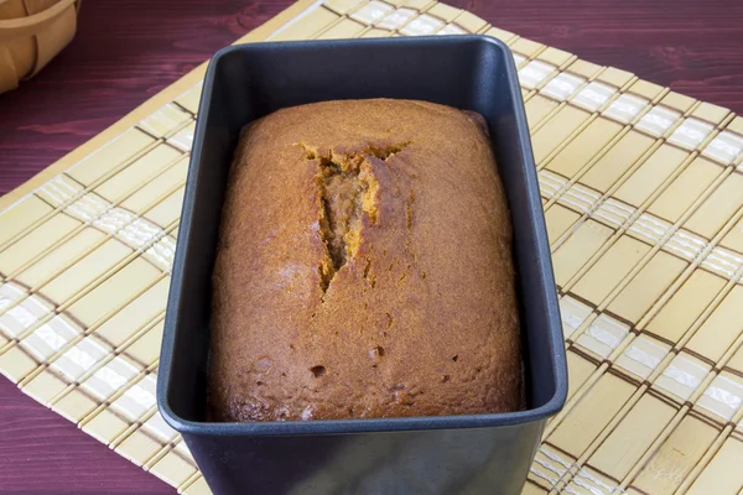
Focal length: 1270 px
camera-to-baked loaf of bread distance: 56.8 centimeters
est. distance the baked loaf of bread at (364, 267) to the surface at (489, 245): 6.5 centimeters
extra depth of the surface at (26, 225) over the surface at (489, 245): 12.5 centimeters
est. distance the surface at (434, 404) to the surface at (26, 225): 29.4 centimeters
